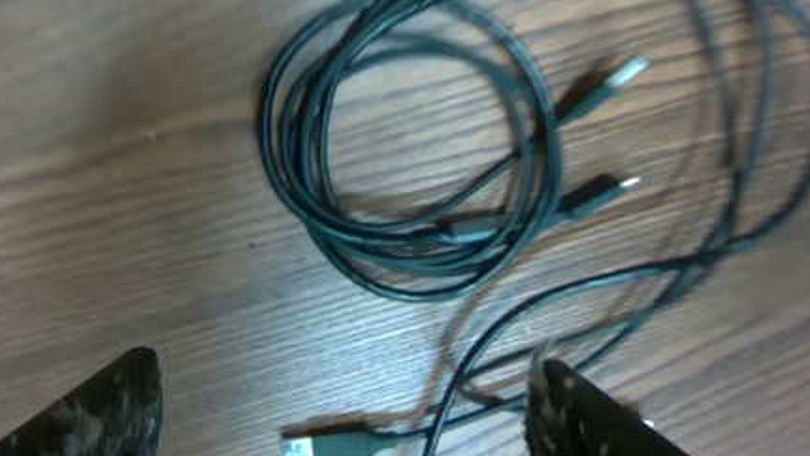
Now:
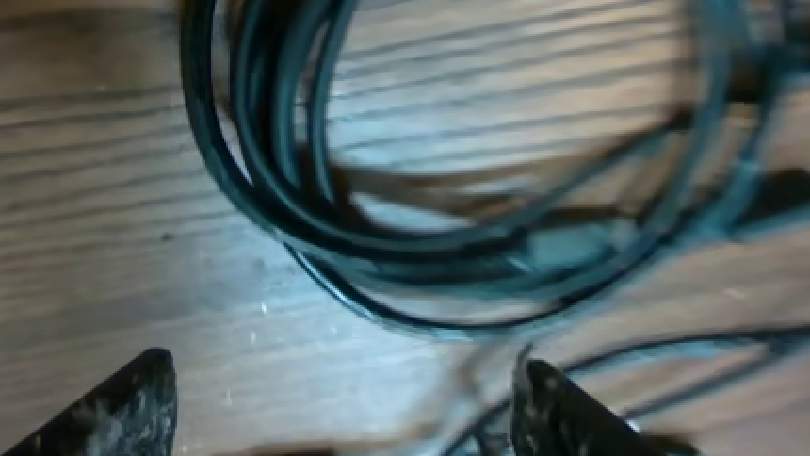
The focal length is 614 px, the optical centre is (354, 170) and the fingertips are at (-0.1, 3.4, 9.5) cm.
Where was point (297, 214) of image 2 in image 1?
[320, 212]
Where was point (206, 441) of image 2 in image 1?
[278, 412]
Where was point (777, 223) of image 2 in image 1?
[593, 203]
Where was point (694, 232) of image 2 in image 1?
[547, 215]
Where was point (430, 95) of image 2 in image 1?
[381, 149]
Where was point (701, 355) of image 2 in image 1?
[601, 287]
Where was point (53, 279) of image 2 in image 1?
[190, 278]
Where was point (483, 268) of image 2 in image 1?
[429, 245]
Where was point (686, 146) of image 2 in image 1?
[522, 167]
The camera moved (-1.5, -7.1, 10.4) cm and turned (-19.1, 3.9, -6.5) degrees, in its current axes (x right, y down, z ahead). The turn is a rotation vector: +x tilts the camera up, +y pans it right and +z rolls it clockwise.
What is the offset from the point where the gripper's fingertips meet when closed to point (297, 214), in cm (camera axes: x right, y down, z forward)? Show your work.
Same point in image 1: (320, 212)
Lens distortion: small
Corrected for the turn = (320, 212) rotated by (19.1, -3.9, 6.5) degrees = (283, -4)
Parallax in y = -4 − 214 = -218 px
Pixels from centre = -4 − 170 = -174 px
Depth = (focal length × move down − pixels from centre × move ahead) / parallax = (614 × (-7.1) − (-174) × 10.4) / (-218) = (-4359.4 − (-1809.6)) / (-218) = -2549.8 / (-218) = 11.7 cm
Right of the camera = (x − centre x) × depth / focal length = (297 − 354) × 11.7 / 614 = -1.1 cm
Down from the camera = (y − centre y) × depth / focal length = (214 − 170) × 11.7 / 614 = 0.8 cm
From the fingertips = (right, down, depth) − fingertips = (-1.1, 0.8, 11.7) − (-0.1, 3.4, 9.5) = (-1.0, -2.6, 2.2) cm
Between the fingers? no
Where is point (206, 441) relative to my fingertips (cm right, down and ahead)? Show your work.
Same point in image 1: (278, 412)
Lens distortion: small
Corrected for the turn = (278, 412) rotated by (19.1, -3.9, 6.5) degrees = (227, 186)
Parallax in y = 186 − 441 = -255 px
Pixels from centre = 186 − 170 = 16 px
Depth = (focal length × move down − pixels from centre × move ahead) / parallax = (614 × (-7.1) − 16 × 10.4) / (-255) = (-4359.4 − 166.4) / (-255) = -4525.8 / (-255) = 17.7 cm
Right of the camera = (x − centre x) × depth / focal length = (206 − 354) × 17.7 / 614 = -4.3 cm
Down from the camera = (y − centre y) × depth / focal length = (441 − 170) × 17.7 / 614 = 7.8 cm
From the fingertips = (right, down, depth) − fingertips = (-4.3, 7.8, 17.7) − (-0.1, 3.4, 9.5) = (-4.2, 4.4, 8.2) cm
Between the fingers? no
